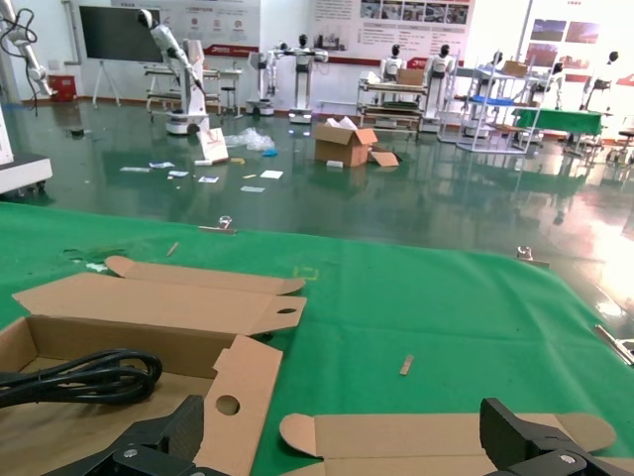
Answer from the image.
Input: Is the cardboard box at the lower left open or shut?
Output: The cardboard box at the lower left is open.
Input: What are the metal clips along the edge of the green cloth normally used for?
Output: Holding a cloth in place
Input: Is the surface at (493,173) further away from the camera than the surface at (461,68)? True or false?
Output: false
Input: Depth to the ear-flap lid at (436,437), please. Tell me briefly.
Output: 35 cm or so.
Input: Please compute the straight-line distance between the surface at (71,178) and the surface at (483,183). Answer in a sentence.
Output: It's about 370 cm.
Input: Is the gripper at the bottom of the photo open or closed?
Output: It is open.
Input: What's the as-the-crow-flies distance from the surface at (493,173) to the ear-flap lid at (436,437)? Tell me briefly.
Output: About 421 cm, straight-line.
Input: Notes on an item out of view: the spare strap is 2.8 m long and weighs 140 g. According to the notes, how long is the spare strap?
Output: 2.8 m
